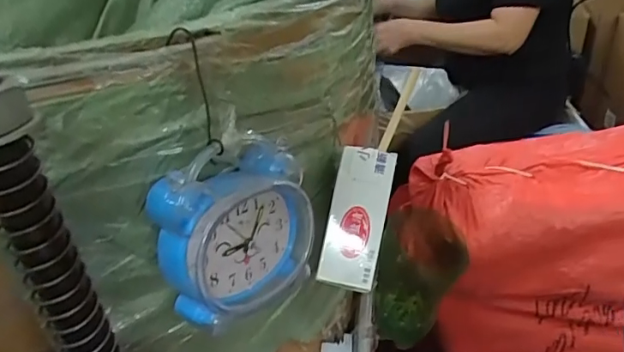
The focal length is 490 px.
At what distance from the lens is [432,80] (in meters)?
1.320

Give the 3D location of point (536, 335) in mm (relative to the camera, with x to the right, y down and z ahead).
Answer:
(314, 223, 686)

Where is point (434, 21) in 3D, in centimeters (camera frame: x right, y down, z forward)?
(26.0, -32.9, 104.2)

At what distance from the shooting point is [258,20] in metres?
0.306

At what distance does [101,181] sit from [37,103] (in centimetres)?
5.0

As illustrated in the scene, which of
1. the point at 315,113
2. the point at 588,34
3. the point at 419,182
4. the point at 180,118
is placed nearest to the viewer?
the point at 180,118

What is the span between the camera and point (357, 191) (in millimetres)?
394

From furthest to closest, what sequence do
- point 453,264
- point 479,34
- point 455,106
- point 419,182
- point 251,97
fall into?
point 455,106 > point 479,34 > point 419,182 > point 453,264 > point 251,97

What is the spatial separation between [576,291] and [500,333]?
116 millimetres

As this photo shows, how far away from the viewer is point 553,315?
0.667 meters

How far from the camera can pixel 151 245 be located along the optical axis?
287 mm

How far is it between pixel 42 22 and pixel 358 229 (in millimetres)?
256

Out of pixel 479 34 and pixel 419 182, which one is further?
pixel 479 34

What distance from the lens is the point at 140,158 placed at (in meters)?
0.264

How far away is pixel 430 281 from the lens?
632mm

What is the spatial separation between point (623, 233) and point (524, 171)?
0.135 meters

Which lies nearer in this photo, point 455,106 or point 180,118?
point 180,118

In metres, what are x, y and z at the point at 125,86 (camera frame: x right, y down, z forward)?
(-0.093, -0.045, 0.245)

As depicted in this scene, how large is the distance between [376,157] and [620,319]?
51.0 centimetres

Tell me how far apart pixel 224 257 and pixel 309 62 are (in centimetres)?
15.6

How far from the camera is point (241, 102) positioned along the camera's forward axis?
307mm

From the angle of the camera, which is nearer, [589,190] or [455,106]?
[589,190]

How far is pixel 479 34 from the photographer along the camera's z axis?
3.420 feet
